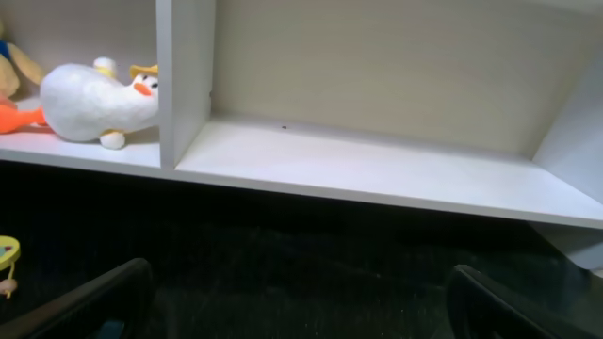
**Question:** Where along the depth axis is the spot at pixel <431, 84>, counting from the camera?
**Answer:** 47.9 centimetres

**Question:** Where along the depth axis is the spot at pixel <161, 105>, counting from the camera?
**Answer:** 27.5 centimetres

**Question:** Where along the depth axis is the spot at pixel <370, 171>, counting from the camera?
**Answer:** 37.5 centimetres

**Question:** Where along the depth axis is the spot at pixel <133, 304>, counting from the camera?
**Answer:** 8.5 centimetres

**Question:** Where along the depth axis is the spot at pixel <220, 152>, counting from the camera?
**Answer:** 35.4 centimetres

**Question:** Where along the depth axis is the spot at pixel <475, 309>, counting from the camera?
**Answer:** 8.2 centimetres

